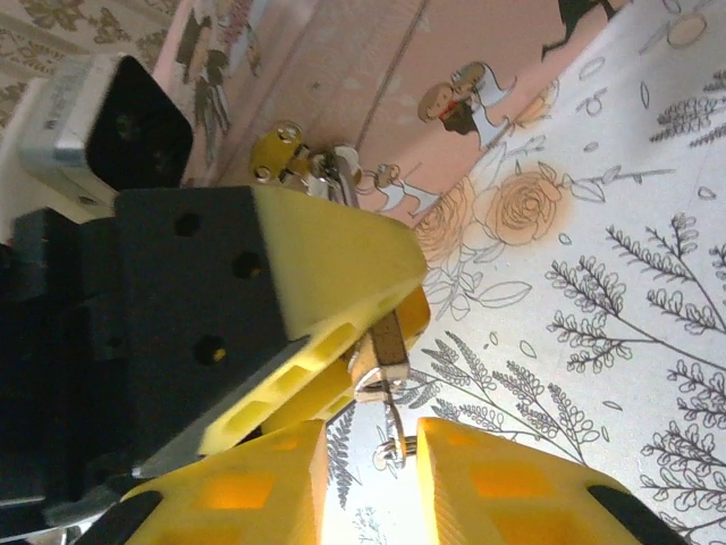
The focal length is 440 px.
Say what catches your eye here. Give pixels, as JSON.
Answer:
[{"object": "tiny key", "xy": [393, 432]}]

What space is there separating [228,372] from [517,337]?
0.098 m

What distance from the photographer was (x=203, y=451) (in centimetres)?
9.4

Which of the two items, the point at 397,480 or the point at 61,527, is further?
the point at 397,480

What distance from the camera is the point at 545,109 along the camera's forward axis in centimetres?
15.2

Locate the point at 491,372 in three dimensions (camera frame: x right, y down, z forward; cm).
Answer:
(4.3, 3.4, 15.0)

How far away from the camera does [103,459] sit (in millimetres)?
93

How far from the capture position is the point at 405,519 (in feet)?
0.545

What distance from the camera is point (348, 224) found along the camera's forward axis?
0.317 ft

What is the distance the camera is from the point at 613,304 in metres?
0.124

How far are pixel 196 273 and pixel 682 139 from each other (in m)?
0.128

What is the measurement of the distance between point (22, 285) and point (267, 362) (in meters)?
0.058

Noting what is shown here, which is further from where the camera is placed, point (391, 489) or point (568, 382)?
point (391, 489)

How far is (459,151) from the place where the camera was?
164 millimetres

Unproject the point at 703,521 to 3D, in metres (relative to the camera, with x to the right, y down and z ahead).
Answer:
(0.078, 0.057, 0.101)

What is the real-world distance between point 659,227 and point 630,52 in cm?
5.6

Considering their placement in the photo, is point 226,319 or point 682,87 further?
point 682,87

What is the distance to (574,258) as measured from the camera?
0.135 meters
